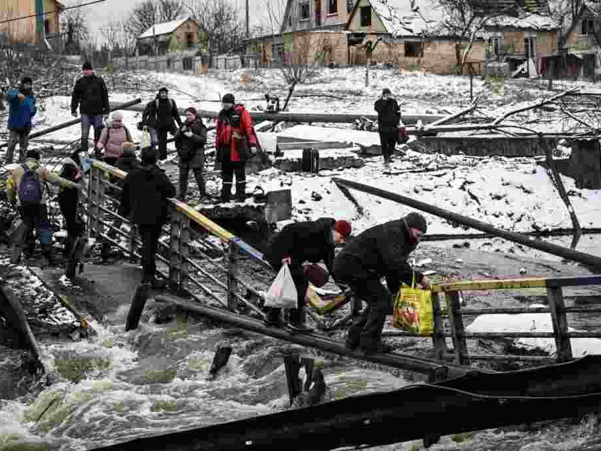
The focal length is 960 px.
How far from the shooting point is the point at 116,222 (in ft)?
48.6

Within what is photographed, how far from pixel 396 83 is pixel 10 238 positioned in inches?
1066

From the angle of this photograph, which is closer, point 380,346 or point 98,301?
point 380,346

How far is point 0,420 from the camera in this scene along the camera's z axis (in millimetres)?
9095

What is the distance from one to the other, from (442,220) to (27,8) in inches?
1290

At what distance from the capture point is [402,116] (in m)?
27.8

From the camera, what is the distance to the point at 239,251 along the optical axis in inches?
449

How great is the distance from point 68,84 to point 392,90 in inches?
523

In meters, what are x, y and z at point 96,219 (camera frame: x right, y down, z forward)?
(-3.04, -0.09, 14.39)

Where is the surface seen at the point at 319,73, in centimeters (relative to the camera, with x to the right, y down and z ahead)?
(85, -672, 4272)

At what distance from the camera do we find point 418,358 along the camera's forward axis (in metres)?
9.00

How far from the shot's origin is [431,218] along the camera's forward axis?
64.9 ft

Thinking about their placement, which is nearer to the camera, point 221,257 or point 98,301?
point 98,301

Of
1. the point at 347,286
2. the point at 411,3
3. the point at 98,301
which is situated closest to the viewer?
the point at 347,286

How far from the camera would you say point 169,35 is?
6809 centimetres

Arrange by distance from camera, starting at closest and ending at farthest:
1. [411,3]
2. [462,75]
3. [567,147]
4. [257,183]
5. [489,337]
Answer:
[489,337] < [257,183] < [567,147] < [462,75] < [411,3]

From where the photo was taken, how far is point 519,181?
21751 millimetres

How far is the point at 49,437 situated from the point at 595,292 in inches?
363

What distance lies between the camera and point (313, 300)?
1085 cm

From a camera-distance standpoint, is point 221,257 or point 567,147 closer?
point 221,257

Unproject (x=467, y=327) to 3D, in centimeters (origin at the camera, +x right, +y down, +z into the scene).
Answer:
(183, 112, 1059)

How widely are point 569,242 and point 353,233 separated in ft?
15.5

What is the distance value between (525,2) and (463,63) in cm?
1649
